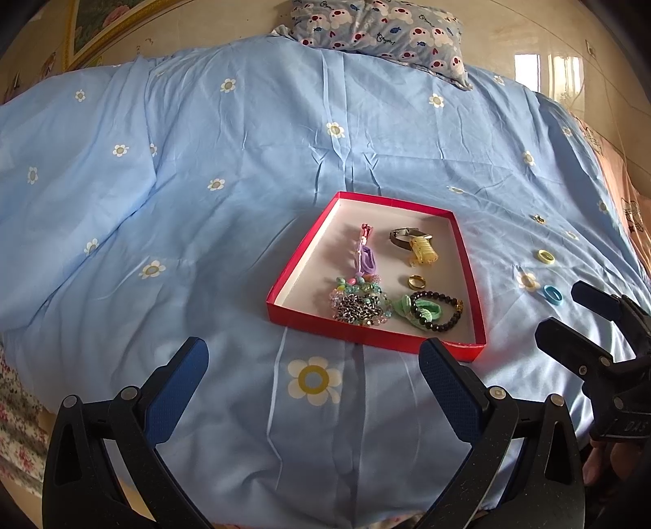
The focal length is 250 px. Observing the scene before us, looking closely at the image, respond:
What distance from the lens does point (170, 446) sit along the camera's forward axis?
14.6cm

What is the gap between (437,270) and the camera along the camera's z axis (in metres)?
0.298

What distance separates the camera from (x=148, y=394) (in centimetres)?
6.0

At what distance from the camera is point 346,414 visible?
0.555 ft

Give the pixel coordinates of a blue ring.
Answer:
(553,295)

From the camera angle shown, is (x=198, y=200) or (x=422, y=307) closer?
(x=422, y=307)

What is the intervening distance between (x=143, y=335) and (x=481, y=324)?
377mm

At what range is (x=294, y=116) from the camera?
21.36 inches

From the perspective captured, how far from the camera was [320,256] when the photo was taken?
0.327 m

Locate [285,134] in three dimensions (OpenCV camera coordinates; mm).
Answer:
(-71, -329, 559)

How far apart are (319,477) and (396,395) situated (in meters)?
0.090

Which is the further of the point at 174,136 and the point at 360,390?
the point at 174,136

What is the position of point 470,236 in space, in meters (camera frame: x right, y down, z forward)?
(0.262, -0.052, 0.360)

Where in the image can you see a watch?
(400,237)

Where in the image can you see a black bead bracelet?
(443, 321)

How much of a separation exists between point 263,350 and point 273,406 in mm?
54

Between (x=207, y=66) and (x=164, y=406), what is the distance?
0.810 metres

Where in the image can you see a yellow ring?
(545, 255)

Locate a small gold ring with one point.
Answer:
[539, 219]

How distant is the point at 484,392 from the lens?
0.061m

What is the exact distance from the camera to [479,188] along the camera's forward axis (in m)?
0.493

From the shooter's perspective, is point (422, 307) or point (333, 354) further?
point (422, 307)

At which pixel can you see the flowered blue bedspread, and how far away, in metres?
[243,162], 0.581 metres
